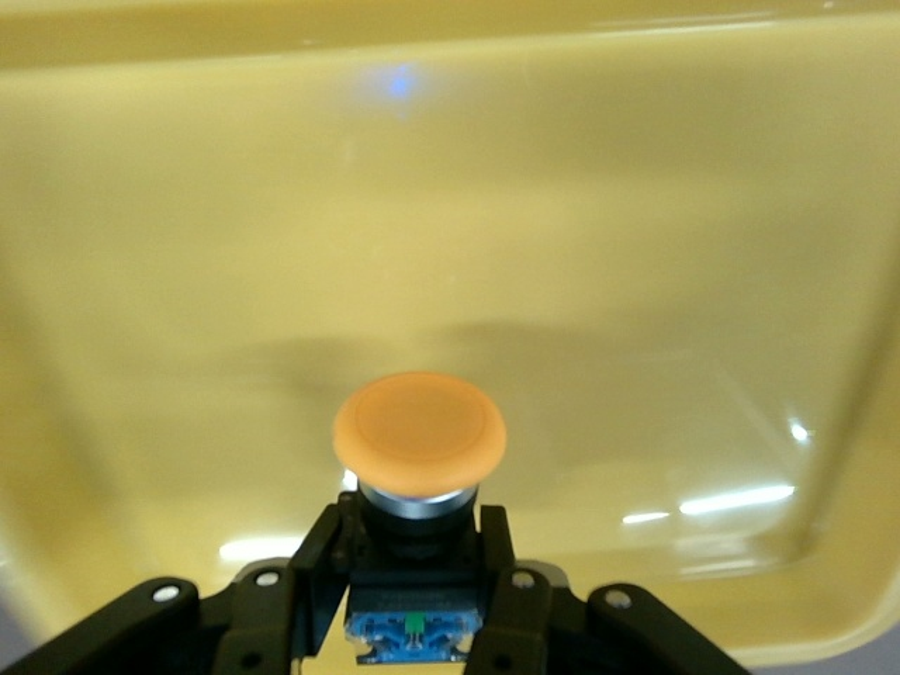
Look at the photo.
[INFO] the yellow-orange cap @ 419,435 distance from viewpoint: 13 centimetres
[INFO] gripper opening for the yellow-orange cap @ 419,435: 4 centimetres
